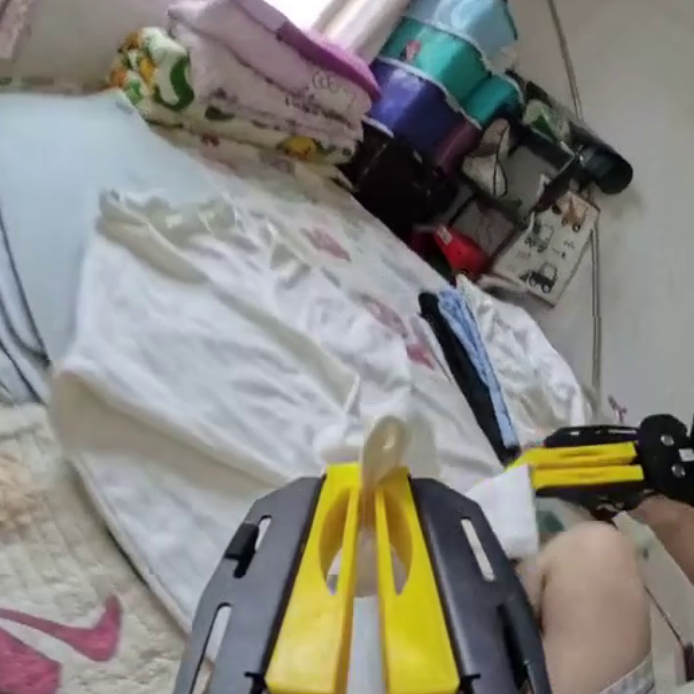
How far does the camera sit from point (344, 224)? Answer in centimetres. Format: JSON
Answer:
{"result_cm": 166.7}
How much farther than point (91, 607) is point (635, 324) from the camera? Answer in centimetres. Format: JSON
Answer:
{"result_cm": 254.1}
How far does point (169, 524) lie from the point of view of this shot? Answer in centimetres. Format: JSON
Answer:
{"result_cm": 32.0}
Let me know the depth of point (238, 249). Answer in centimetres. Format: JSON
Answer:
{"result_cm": 82.7}
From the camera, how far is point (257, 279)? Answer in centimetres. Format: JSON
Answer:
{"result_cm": 77.3}
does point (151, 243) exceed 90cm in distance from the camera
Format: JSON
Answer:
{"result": false}
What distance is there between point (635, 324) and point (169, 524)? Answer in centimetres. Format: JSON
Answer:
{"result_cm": 364.6}
